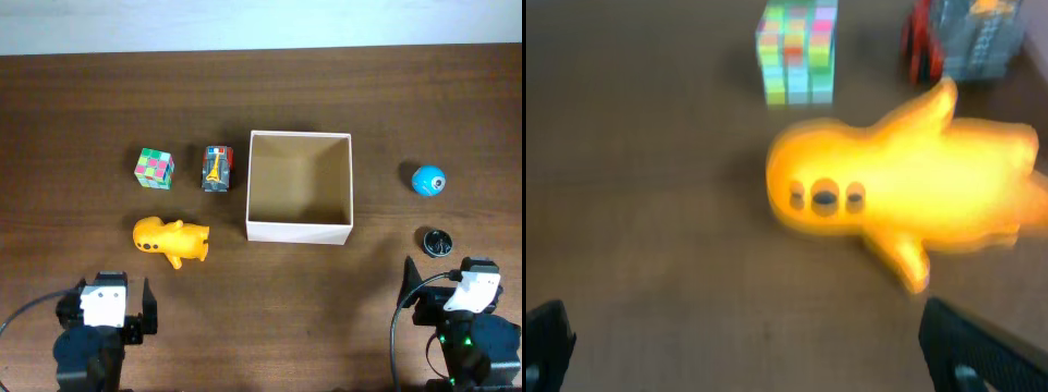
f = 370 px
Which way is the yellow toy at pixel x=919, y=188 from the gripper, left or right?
Right
